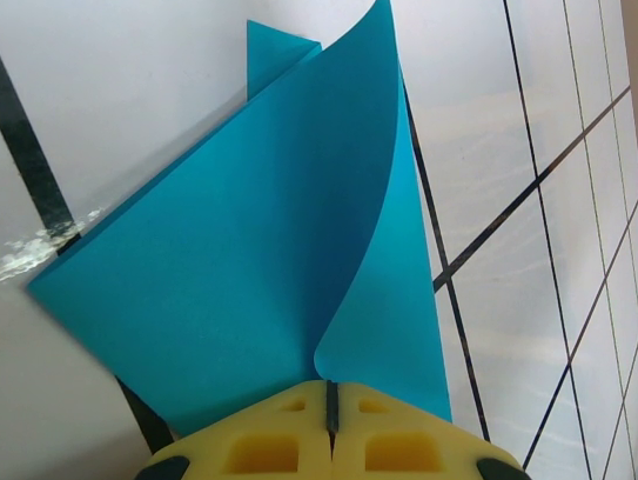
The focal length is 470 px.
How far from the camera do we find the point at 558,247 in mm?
236

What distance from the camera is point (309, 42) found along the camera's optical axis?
0.10 metres

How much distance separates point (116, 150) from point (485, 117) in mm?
144

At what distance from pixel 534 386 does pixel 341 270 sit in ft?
0.50

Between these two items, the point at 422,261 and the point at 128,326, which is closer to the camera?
the point at 128,326

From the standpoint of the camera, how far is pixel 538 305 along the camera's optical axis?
212mm

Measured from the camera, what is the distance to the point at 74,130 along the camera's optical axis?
0.225 feet

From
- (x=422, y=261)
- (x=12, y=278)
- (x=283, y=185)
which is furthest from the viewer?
(x=422, y=261)

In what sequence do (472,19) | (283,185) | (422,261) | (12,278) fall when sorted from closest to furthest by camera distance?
(12,278) → (283,185) → (422,261) → (472,19)

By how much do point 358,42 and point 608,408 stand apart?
1.046 feet

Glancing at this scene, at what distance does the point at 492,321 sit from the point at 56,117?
156mm

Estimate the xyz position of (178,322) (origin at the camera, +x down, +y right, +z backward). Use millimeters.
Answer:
(13, -22, -74)

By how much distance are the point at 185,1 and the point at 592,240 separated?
0.948 ft

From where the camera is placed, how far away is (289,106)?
0.09 meters

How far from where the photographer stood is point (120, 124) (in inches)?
2.90

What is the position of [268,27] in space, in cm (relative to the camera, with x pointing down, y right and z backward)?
(-4.4, -1.1, -9.7)

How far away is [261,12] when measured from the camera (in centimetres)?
9.6

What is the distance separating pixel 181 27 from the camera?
0.270 ft

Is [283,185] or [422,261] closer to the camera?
[283,185]

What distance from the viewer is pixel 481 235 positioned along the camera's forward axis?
169mm

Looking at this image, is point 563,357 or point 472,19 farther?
point 563,357

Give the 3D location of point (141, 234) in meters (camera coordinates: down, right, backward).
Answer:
(-0.001, -0.027, -0.072)

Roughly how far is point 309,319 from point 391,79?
0.160 feet
